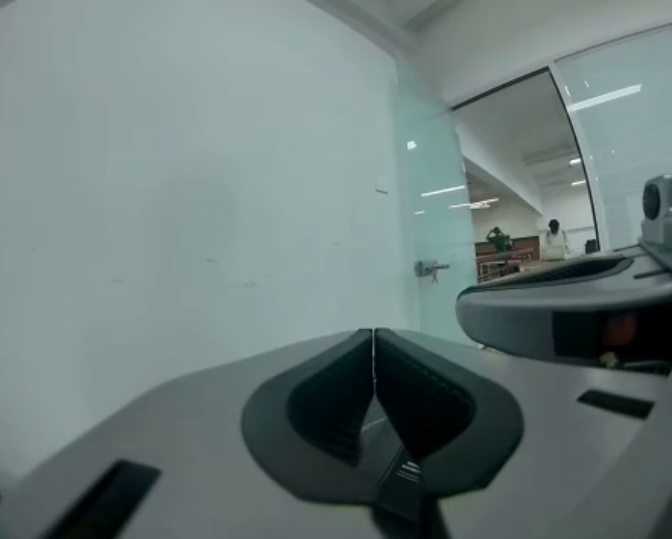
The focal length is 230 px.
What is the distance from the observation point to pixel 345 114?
3.123 feet

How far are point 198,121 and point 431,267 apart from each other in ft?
3.729

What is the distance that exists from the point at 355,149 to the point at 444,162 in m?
0.773

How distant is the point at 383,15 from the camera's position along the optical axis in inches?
49.82

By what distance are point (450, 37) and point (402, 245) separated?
2.175 m

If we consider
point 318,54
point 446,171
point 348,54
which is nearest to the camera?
point 318,54

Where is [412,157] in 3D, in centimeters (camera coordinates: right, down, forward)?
(42.8, -62.8, 113.9)

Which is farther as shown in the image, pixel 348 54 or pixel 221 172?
pixel 348 54

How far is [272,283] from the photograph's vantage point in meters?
0.805

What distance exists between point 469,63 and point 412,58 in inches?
24.63

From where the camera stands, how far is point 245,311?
75.4 cm

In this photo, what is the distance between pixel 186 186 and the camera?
623 mm

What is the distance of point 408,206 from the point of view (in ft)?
4.027

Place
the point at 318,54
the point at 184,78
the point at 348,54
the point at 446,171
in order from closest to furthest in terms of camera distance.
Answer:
the point at 184,78, the point at 318,54, the point at 348,54, the point at 446,171

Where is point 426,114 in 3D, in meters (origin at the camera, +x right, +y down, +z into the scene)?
(0.600, -1.043, 1.246)

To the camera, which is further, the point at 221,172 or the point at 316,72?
the point at 316,72

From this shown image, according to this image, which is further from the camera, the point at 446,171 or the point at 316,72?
the point at 446,171

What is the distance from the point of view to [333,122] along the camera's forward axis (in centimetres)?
91.5

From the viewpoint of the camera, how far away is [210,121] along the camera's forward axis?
0.633 metres

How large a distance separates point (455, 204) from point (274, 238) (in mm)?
1212

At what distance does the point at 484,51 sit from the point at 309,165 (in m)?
1.945

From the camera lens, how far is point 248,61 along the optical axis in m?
0.662

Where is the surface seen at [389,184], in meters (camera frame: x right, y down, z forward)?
(0.284, -0.448, 1.139)
